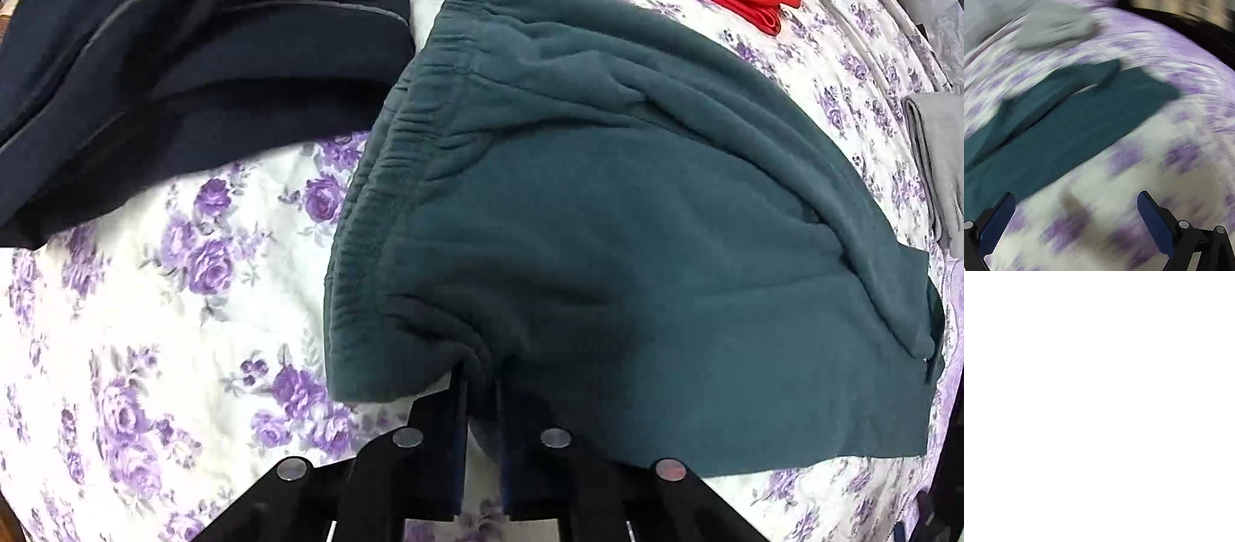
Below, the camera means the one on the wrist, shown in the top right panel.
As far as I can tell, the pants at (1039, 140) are 20.2 centimeters from the camera.
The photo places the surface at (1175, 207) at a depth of 12.9 centimeters.
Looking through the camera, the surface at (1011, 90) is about 31.4 centimeters away.
